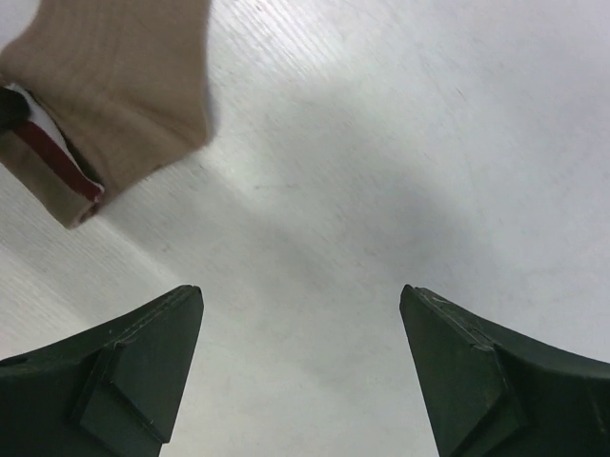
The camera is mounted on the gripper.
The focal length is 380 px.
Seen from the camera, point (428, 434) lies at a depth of 28 cm.
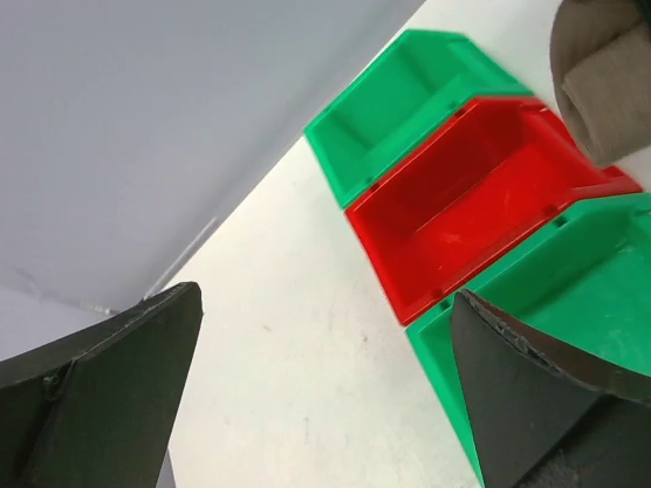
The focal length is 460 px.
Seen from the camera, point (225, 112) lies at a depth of 59 cm.
